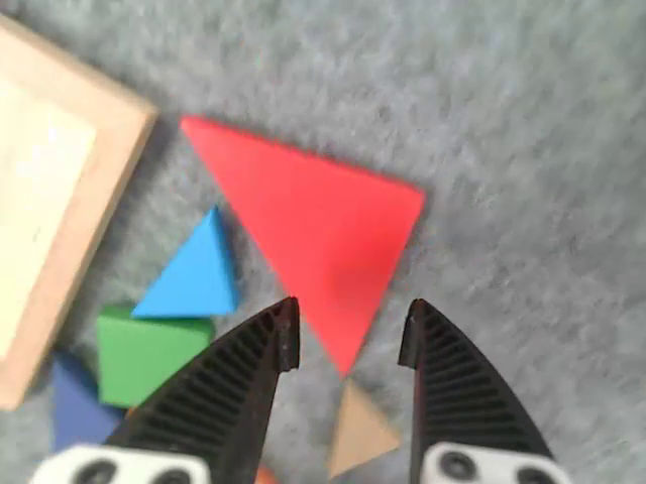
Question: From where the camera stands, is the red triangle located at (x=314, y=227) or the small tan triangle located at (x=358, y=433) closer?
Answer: The red triangle.

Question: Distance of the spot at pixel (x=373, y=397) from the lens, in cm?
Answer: 17 centimetres.

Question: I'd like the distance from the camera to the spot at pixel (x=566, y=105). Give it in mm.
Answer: 127 millimetres.

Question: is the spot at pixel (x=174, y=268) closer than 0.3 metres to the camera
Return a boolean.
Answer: True

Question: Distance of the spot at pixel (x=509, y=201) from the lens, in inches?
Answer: 5 inches.

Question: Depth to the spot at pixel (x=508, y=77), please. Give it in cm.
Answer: 12 centimetres.

